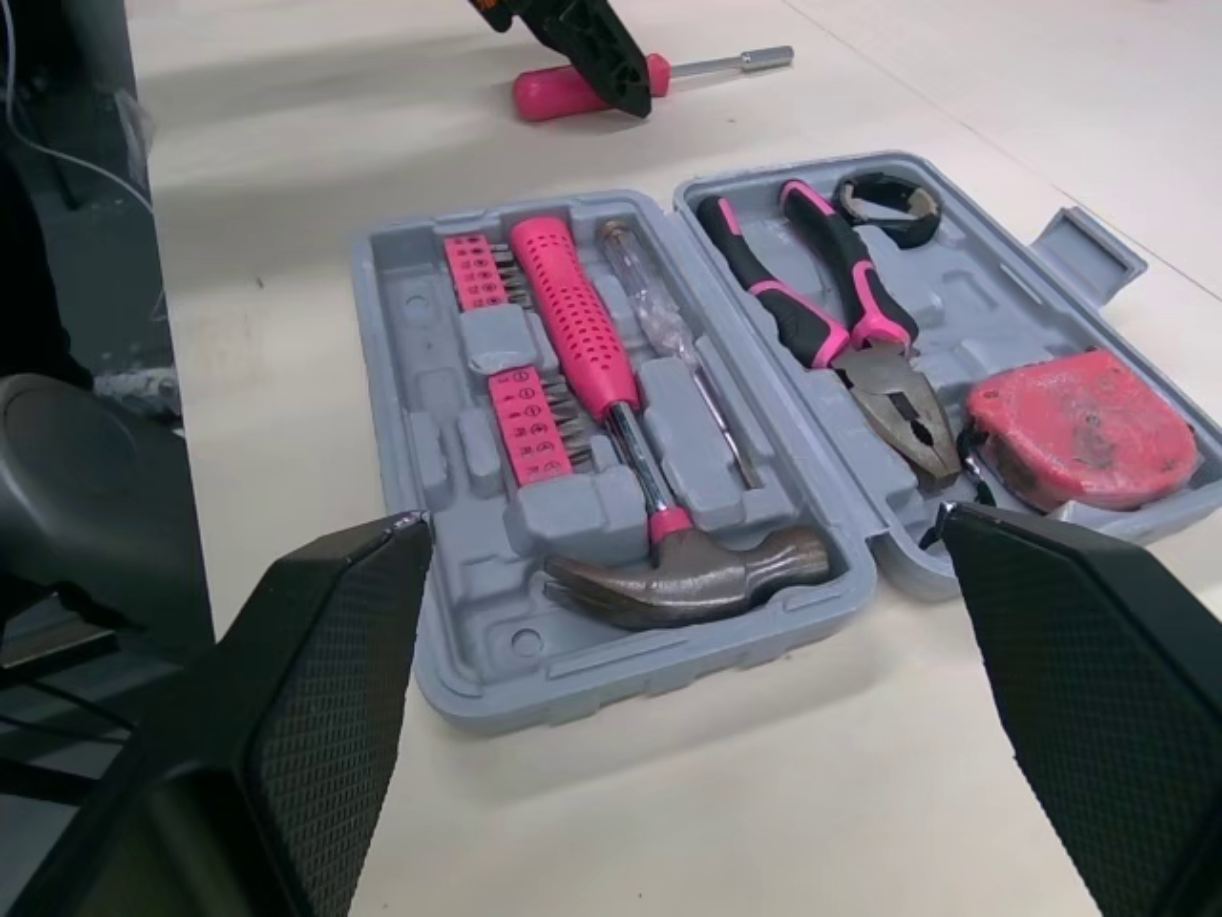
Operator: Please compute the straight-line distance between the pink tape measure and the pliers. Roughly is fine.
Robot: 56 mm
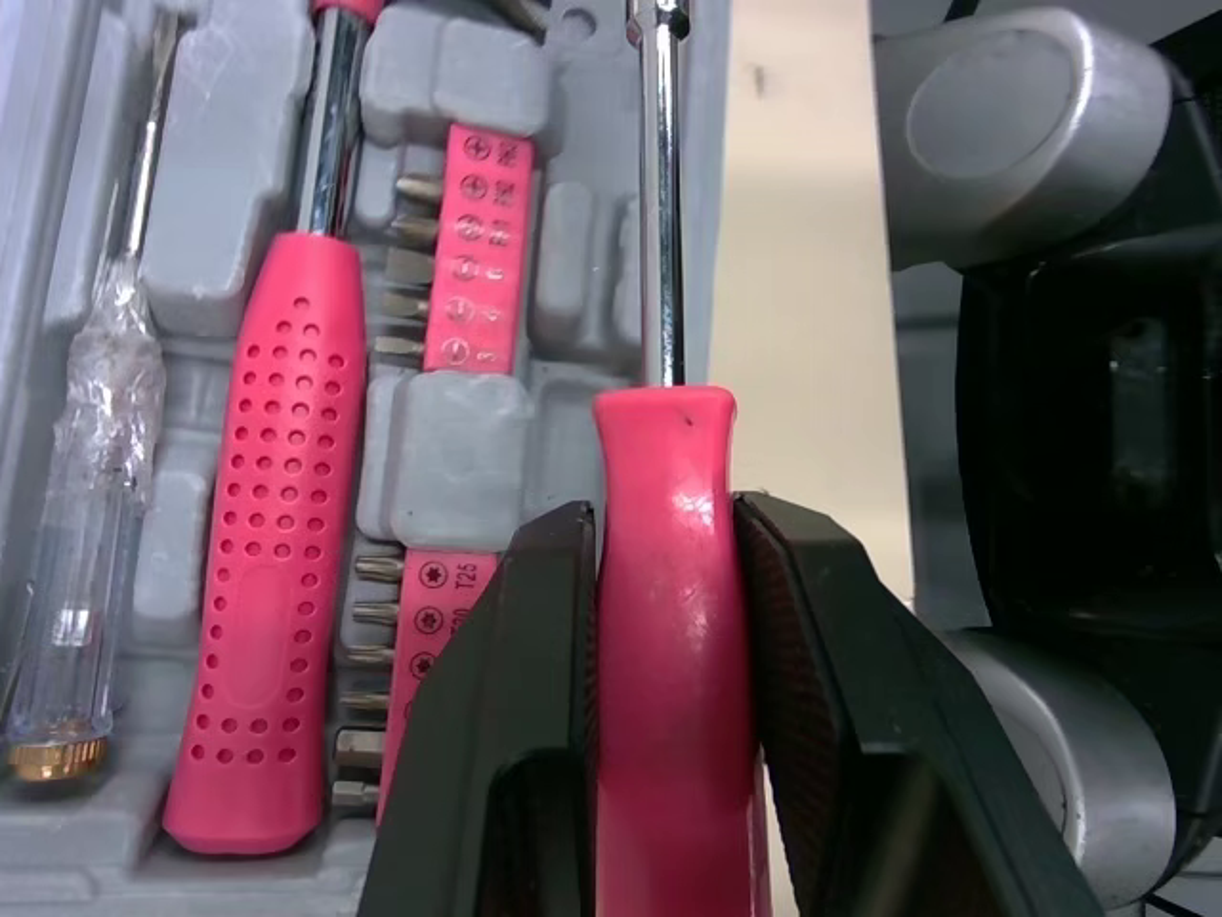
Operator: Please compute the straight-line distance between the bit strip and the screwdriver. Roughly is fine.
Robot: 67 mm
